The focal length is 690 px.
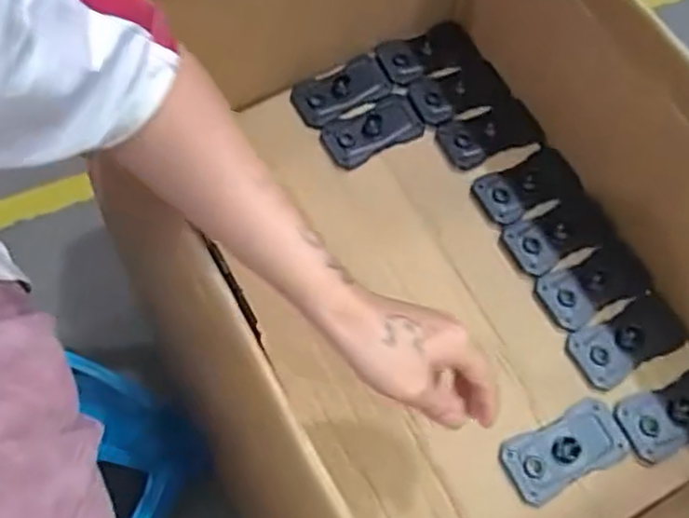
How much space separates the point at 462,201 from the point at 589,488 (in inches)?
12.08

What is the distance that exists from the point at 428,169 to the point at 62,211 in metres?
0.680

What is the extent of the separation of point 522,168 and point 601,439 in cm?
28.5

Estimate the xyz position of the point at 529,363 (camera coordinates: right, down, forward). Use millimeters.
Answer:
(179, 101, 665)

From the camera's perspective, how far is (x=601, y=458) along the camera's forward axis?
62.7 cm

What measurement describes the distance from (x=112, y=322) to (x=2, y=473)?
2.828ft

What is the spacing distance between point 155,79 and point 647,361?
0.522 m

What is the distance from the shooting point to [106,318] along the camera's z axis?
1164mm

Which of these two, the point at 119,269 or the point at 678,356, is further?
the point at 119,269

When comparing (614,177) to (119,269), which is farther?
(119,269)

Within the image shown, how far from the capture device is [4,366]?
0.377 m

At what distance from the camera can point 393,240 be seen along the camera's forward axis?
0.732 metres

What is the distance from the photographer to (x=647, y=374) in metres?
0.651

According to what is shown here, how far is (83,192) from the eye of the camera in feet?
3.594

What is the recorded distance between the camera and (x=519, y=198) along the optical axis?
0.722m

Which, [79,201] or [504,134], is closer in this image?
[504,134]

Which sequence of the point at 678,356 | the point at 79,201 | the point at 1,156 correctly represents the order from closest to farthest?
1. the point at 1,156
2. the point at 678,356
3. the point at 79,201

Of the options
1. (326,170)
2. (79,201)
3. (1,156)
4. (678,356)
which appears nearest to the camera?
(1,156)

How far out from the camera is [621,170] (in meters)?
0.693

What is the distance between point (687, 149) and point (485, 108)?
0.234m

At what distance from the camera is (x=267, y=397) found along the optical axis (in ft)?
1.421

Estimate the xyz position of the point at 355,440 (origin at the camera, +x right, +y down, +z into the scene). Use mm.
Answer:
(10, 167, 636)

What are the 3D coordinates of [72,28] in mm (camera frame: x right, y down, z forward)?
(-126, -106, 317)
